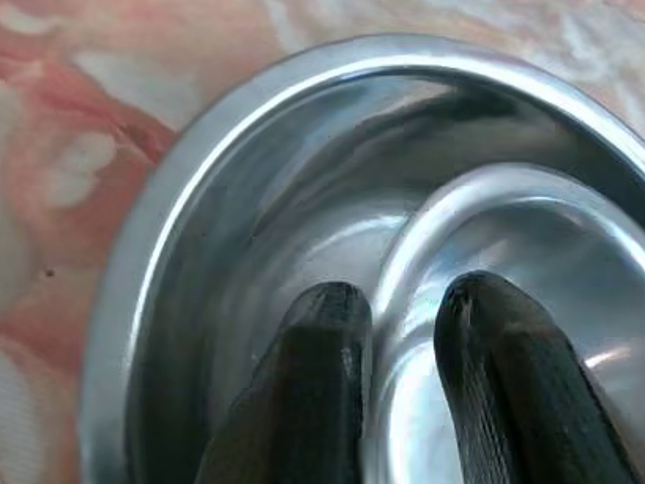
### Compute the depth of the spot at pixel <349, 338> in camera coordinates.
Its depth is about 7.6 cm.

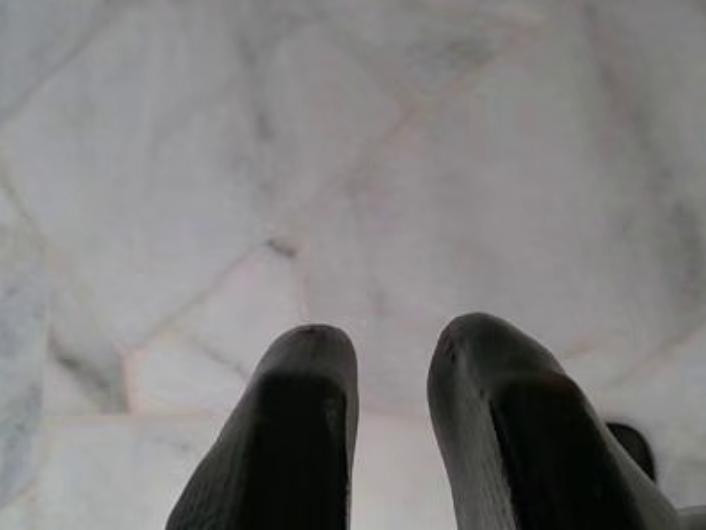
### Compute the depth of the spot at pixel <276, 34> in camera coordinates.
Its depth is about 75.6 cm.

